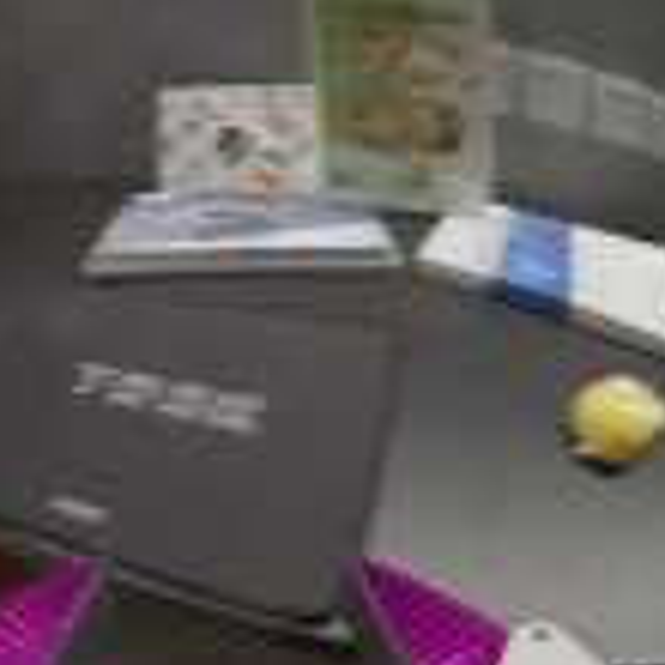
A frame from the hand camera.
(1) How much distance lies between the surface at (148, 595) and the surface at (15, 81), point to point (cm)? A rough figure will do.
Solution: roughly 78 cm
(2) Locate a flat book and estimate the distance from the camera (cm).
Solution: (244, 238), 49 cm
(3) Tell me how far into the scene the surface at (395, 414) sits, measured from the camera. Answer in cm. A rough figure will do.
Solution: roughly 33 cm
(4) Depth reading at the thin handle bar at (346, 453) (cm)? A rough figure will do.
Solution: not found
